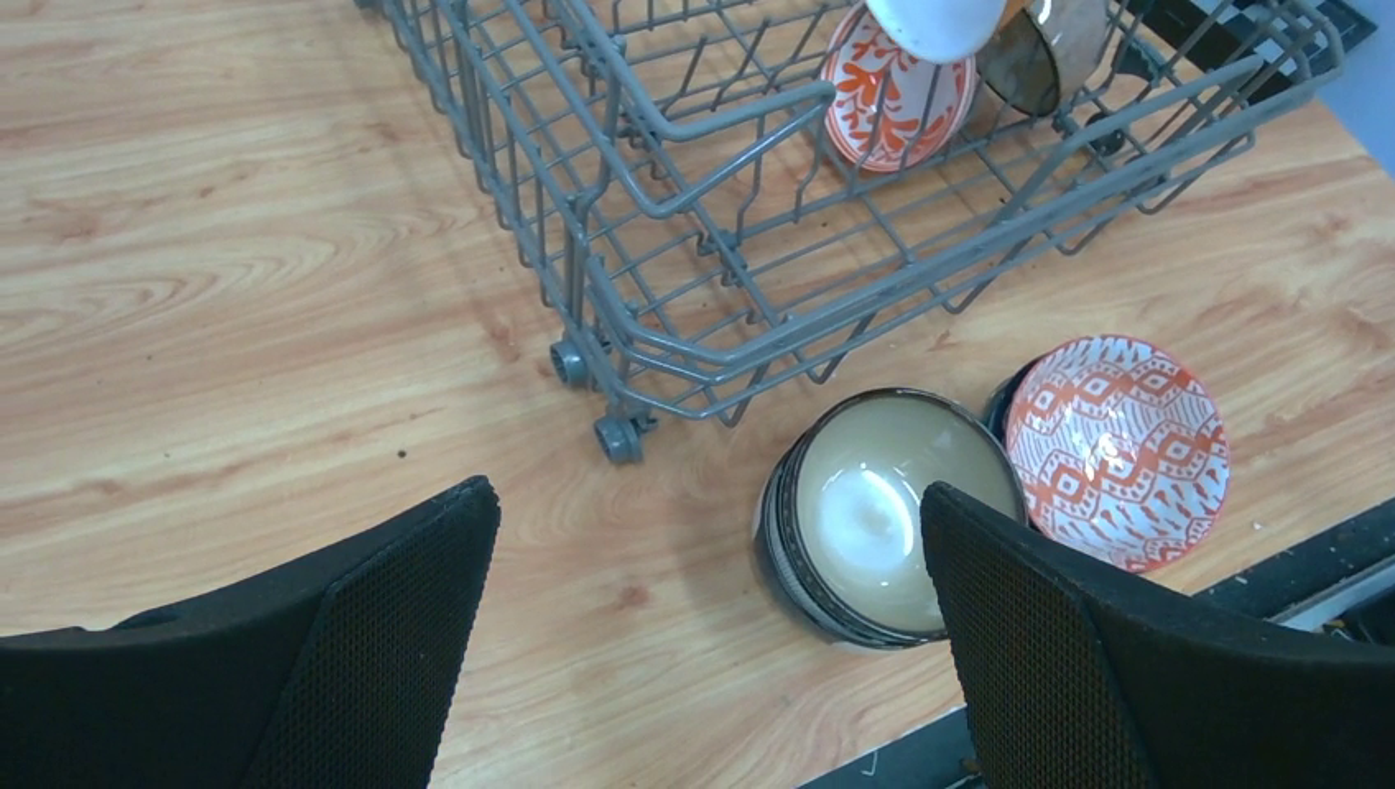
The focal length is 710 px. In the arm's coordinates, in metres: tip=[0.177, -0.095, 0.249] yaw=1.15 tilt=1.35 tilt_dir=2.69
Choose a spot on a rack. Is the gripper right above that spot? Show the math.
Rack: pixel (729, 255)
Where the gripper would land: (639, 652)
Error right in the image ≈ 0.037 m
Error up in the image ≈ 0.226 m
Image right, in the arm's axes = (cos(yaw), sin(yaw)) = (cos(1.15), sin(1.15)) = (0.408, 0.913)
Image up, in the arm's axes = (-sin(yaw), cos(yaw)) = (-0.913, 0.408)
Move = error right × image right + error up × image up = 0.037 × (0.408, 0.913) + 0.226 × (-0.913, 0.408) = (-0.191, 0.126) m
Target = tip + move = (0.177, -0.095) + (-0.191, 0.126) = (-0.014, 0.031) m
Length of the move = √((-0.191)² + 0.126²) = 0.229 m
Lined up (within 0.02 m)? 0.229 ≥ 0.02, so no
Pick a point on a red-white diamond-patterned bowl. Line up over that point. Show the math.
Red-white diamond-patterned bowl: pixel (1116, 431)
Where the gripper would land: (639, 652)
Error right in the image ≈ 0.251 m
Error up in the image ≈ 0.117 m
Image right, in the arm's axes = (cos(yaw), sin(yaw)) = (cos(1.15), sin(1.15)) = (0.408, 0.913)
Image up, in the arm's axes = (-sin(yaw), cos(yaw)) = (-0.913, 0.408)
Move = error right × image right + error up × image up = 0.251 × (0.408, 0.913) + 0.117 × (-0.913, 0.408) = (-0.004, 0.277) m
Target = tip + move = (0.177, -0.095) + (-0.004, 0.277) = (0.173, 0.182) m
Length of the move = √((-0.004)² + 0.277²) = 0.277 m
Lined up already (within 0.02 m)? 0.277 ≥ 0.02, so no
